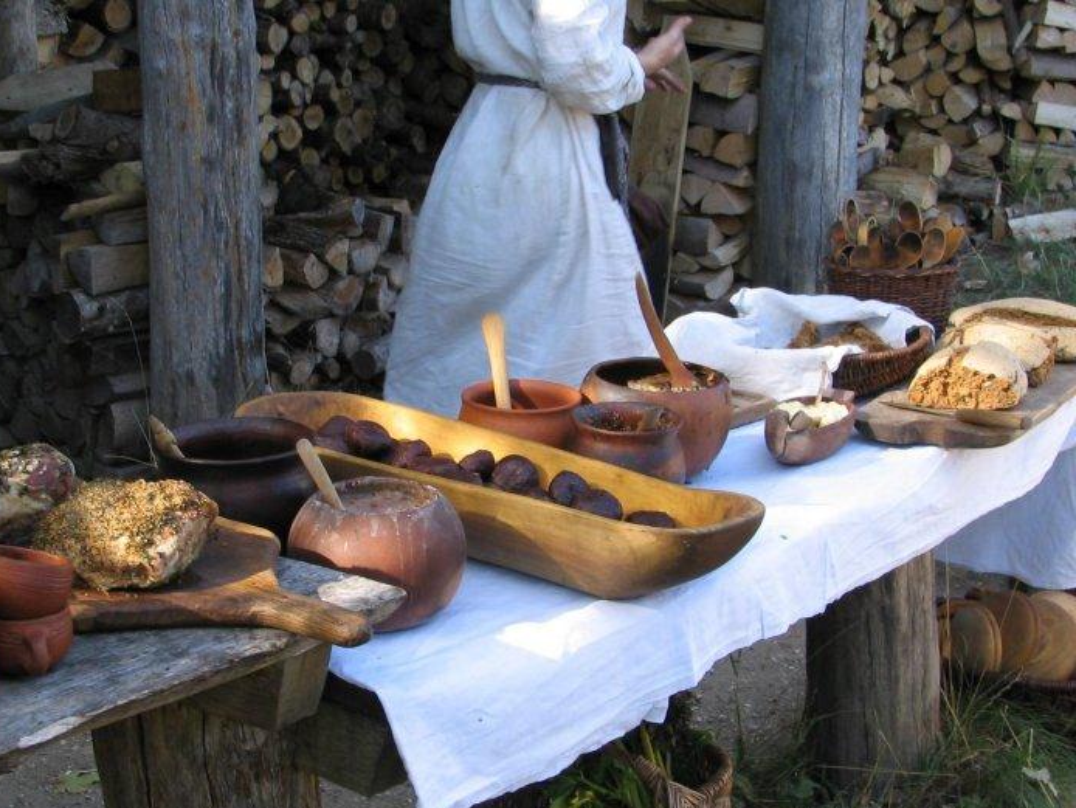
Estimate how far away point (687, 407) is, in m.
2.307
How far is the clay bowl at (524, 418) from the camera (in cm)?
220.1
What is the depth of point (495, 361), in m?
2.264
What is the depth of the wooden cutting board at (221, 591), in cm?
155.3
